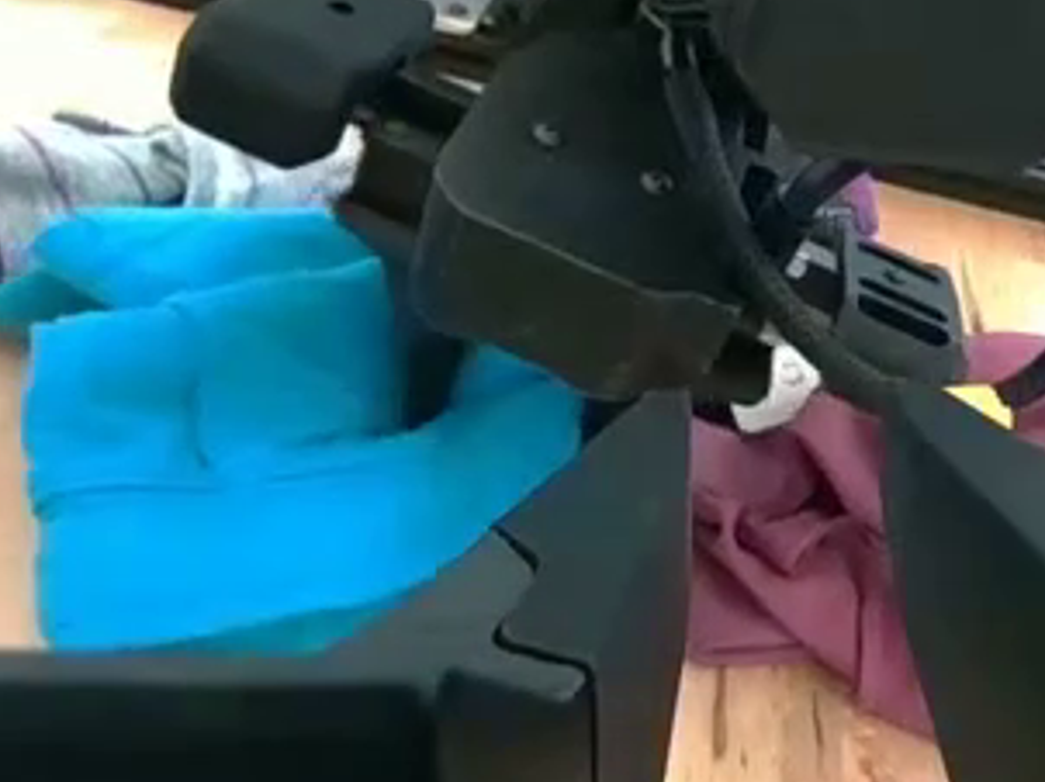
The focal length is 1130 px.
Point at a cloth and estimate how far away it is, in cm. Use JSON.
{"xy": [250, 510], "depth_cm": 23.6}
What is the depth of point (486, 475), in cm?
25.0
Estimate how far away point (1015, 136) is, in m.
0.159
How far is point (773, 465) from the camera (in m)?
0.295
